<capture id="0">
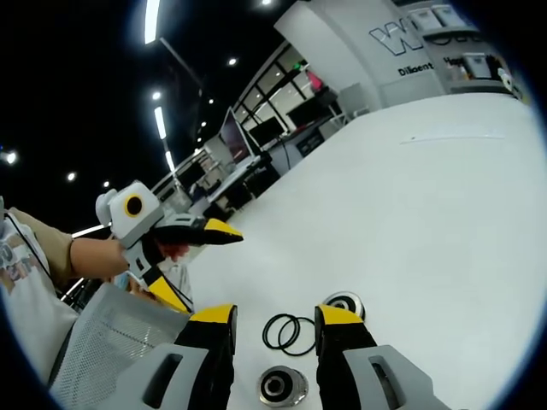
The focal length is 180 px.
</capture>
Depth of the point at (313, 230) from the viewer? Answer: It's about 11.6 in away.
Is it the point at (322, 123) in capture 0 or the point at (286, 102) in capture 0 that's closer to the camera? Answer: The point at (322, 123) in capture 0 is nearer the lens.
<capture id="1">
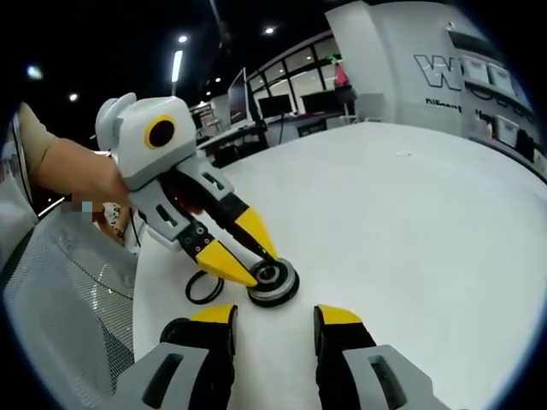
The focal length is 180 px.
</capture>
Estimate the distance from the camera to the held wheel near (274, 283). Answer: Around 5.2 in.
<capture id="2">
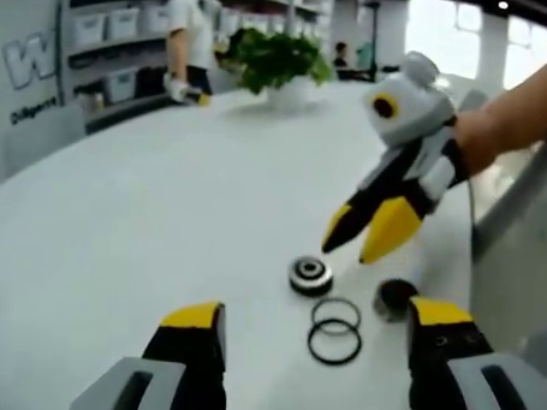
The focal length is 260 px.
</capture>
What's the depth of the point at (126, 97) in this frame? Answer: About 73.9 in from the camera.
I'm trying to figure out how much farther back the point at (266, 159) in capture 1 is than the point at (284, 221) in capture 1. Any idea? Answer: Looks like 11.5 in.
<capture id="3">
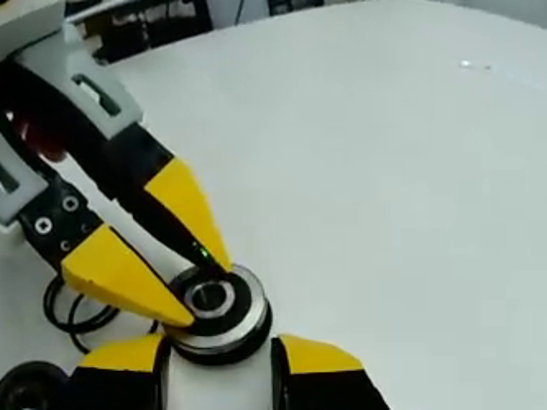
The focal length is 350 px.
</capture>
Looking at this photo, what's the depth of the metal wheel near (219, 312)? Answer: 4.8 in from the camera.
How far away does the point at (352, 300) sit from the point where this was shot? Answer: Approximately 5.8 in.
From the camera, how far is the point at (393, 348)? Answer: 5.0 in from the camera.
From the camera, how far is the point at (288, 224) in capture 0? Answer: Its depth is about 14.2 in.
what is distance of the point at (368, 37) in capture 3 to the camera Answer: 19.2 in.
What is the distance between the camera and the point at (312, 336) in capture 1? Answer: Maybe 4.1 in.
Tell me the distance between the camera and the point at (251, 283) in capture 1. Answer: Maybe 5.0 in.
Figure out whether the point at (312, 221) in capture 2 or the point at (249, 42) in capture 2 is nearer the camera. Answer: The point at (312, 221) in capture 2 sits closer.
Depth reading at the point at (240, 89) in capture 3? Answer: That's 13.5 in.
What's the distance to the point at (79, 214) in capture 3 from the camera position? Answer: 4.0 in, roughly.
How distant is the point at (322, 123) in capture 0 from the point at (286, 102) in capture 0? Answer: Roughly 67.8 in.
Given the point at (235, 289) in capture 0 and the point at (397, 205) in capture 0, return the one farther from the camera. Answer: The point at (235, 289) in capture 0 lies farther out.
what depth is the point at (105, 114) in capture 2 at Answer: 64.7 in, roughly.
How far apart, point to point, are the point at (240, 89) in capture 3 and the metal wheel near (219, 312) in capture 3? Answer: Roughly 10.7 in.
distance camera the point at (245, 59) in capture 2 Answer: 29.5 in or so.
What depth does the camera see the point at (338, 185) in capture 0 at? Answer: Roughly 14.4 in.
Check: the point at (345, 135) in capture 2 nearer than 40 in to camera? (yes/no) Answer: yes
